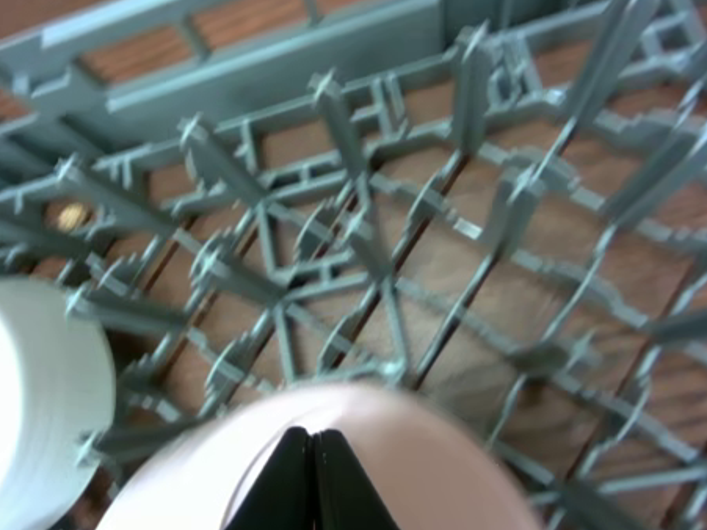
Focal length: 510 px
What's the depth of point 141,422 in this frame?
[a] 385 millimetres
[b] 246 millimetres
b
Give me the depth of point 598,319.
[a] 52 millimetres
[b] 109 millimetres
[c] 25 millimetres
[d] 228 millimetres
d
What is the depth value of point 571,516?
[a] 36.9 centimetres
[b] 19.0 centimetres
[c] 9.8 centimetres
b
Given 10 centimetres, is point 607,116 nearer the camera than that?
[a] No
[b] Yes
a
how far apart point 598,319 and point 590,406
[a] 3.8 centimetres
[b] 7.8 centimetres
a
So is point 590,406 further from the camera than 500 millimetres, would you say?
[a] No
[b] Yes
a
